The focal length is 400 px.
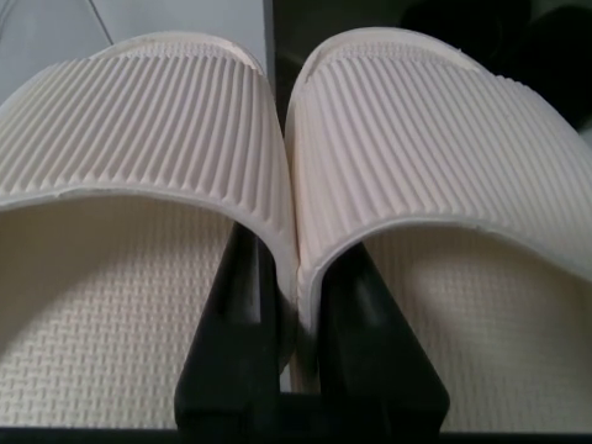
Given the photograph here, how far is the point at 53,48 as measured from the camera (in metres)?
0.96

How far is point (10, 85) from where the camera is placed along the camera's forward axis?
918mm

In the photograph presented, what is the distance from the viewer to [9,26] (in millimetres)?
1003

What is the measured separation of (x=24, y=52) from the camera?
96.1cm

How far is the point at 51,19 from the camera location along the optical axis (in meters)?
1.00

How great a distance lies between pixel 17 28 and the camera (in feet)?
3.27
